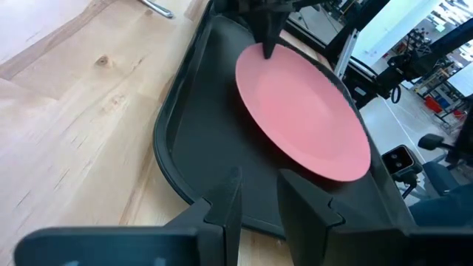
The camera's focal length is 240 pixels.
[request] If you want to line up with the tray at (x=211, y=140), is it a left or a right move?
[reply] left
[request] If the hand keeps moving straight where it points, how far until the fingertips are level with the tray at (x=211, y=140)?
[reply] about 9.8 cm
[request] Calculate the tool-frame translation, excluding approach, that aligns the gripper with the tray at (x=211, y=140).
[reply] 3.4 cm left and 2.0 cm down
